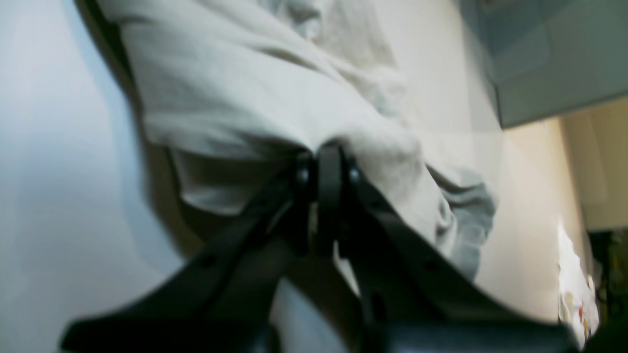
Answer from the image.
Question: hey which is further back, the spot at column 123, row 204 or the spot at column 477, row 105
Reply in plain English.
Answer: Of the two, the spot at column 123, row 204 and the spot at column 477, row 105, the farther is the spot at column 477, row 105.

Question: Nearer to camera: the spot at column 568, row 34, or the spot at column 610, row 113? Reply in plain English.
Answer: Between the spot at column 568, row 34 and the spot at column 610, row 113, the one that comes first in depth is the spot at column 568, row 34.

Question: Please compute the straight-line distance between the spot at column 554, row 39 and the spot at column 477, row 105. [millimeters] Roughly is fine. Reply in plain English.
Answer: In the real scene, the spot at column 554, row 39 and the spot at column 477, row 105 are separated by 246 mm, point to point.

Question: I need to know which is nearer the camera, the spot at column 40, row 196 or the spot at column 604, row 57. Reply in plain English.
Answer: Of the spot at column 40, row 196 and the spot at column 604, row 57, the camera is closer to the spot at column 40, row 196.

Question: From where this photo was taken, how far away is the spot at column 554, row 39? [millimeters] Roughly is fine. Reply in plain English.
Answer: The range from the camera to the spot at column 554, row 39 is 523 mm.

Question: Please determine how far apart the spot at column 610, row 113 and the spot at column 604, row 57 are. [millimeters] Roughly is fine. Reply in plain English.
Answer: The distance of the spot at column 610, row 113 from the spot at column 604, row 57 is about 887 mm.

